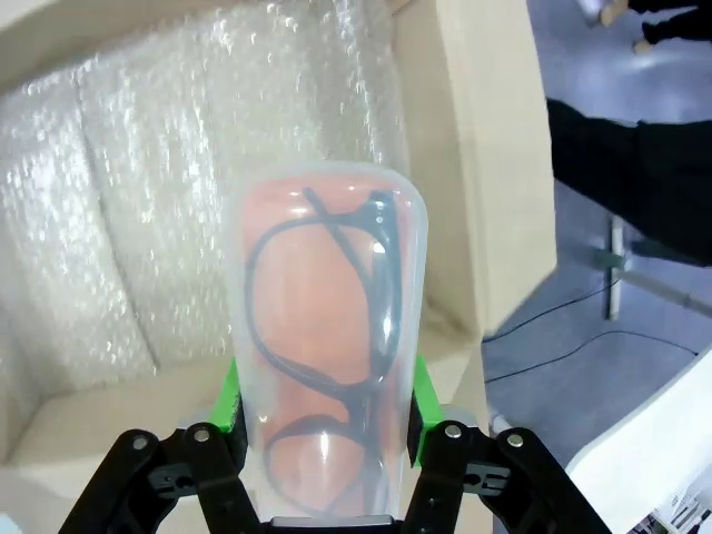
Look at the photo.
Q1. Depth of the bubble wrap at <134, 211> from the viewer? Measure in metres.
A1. 0.251 m.

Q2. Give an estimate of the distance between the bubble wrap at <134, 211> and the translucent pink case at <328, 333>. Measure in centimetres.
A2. 20.8 cm.

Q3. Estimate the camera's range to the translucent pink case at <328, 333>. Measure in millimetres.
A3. 119 mm.

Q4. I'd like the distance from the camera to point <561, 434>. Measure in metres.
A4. 1.888 m.

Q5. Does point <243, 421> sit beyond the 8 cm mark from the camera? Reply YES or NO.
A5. YES.

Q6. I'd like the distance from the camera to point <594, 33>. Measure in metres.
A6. 1.235 m.

